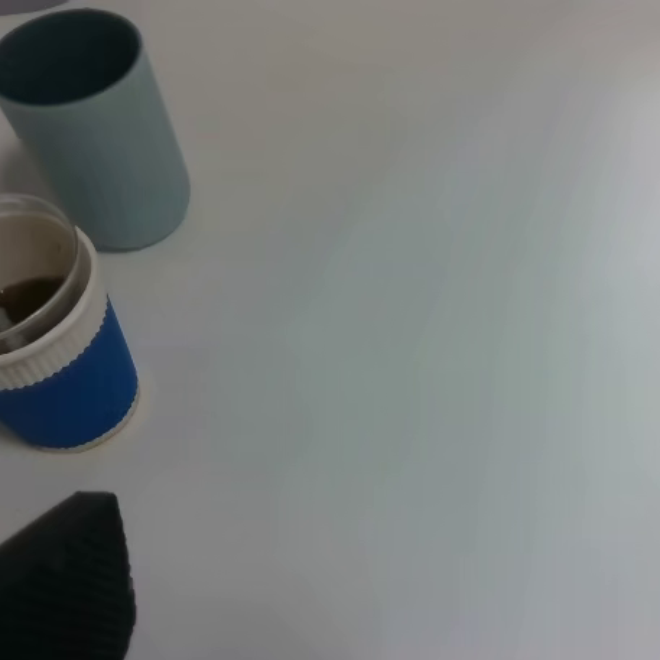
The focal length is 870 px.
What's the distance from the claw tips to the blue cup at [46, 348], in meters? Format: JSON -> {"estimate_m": 0.254}
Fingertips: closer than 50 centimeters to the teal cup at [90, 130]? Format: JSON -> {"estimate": true}
